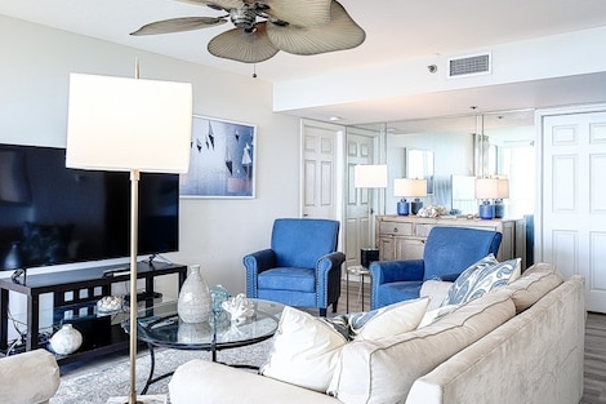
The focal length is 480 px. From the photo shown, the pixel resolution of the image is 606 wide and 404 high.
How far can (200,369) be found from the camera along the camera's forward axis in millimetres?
1564

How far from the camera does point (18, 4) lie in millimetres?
3162

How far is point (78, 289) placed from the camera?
3.34 m

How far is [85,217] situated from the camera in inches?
138

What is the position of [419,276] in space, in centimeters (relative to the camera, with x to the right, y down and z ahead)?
(97, 62, 402)

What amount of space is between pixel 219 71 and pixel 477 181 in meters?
2.97

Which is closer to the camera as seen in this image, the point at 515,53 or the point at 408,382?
the point at 408,382

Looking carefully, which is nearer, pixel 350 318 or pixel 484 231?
pixel 350 318

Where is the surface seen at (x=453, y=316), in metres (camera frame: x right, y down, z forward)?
(0.52, 0.40, 1.68)

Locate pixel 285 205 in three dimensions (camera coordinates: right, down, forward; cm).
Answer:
(-20, 4, 570)

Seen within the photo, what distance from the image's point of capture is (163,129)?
4.26 feet

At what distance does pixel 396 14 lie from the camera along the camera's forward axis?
3208 millimetres

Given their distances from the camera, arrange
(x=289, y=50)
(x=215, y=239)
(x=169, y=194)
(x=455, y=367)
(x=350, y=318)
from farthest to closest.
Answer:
(x=215, y=239)
(x=169, y=194)
(x=289, y=50)
(x=350, y=318)
(x=455, y=367)

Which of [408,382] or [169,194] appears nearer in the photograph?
[408,382]

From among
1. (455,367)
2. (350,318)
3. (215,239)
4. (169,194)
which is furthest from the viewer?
(215,239)

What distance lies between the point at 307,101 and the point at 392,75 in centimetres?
105

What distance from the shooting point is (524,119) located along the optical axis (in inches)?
218

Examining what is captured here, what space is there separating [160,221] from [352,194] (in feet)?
11.0

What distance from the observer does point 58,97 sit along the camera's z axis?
3657 millimetres

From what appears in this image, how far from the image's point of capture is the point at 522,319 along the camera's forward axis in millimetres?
1702

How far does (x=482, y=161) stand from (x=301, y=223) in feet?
8.57

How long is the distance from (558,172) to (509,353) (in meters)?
4.12

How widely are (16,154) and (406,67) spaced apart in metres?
3.19
